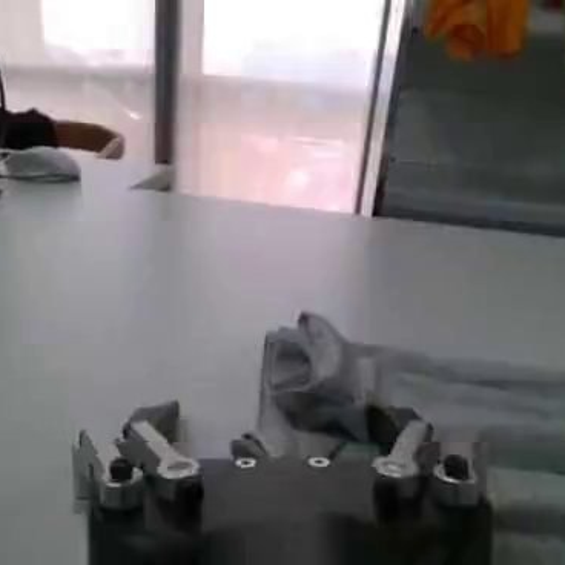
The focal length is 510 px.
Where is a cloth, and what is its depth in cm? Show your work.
Position in the image: (481, 26)
Edge pixels: (424, 30), (525, 30)
Apparent span = 525 - 424 = 101 px
Real span ≈ 18.6 cm
Distance from the camera = focal length * real span / apparent span = 510 * 18.6 / 101 = 93.9 cm
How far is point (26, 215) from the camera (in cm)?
52.4
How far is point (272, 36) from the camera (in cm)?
161.1
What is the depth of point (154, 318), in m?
0.325
